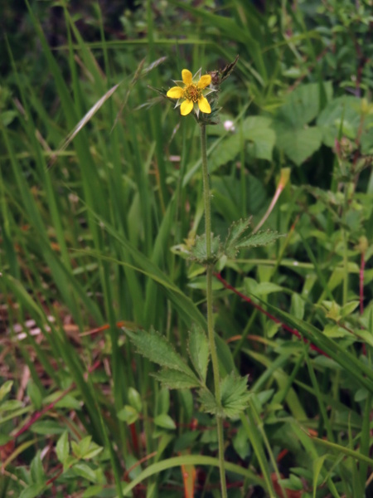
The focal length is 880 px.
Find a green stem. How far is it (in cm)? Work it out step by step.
Position in the image: (210, 304)
Edges: (204, 124), (224, 496)
Size in pixels = √((224 - 204)² + (496 - 124)²) = 373 px
Physical size ≈ 14.2 cm
Depth = focal length × physical size / size in pixels = 880 × 14.2 / 373 = 33.5 cm
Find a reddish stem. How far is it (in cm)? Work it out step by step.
Position in the image: (268, 314)
Edges: (214, 275), (327, 356)
Size in pixels = √((327 - 214)² + (356 - 275)²) = 139 px
Physical size ≈ 6.3 cm
Depth = focal length × physical size / size in pixels = 880 × 6.3 / 139 = 39.9 cm
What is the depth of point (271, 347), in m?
0.42
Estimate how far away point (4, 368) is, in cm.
48.8
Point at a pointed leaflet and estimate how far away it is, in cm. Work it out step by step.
Position in the image: (158, 350)
Edges: (126, 329), (194, 375)
Size in pixels = √((194 - 126)² + (375 - 329)²) = 82 px
Physical size ≈ 3.3 cm
Depth = focal length × physical size / size in pixels = 880 × 3.3 / 82 = 35.4 cm
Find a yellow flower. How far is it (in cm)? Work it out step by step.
Position in the image: (191, 93)
Edges: (187, 114), (190, 71)
Size in pixels = √((190 - 187)² + (114 - 71)²) = 43 px
Physical size ≈ 1.5 cm
Depth = focal length × physical size / size in pixels = 880 × 1.5 / 43 = 30.7 cm
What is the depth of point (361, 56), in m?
0.52
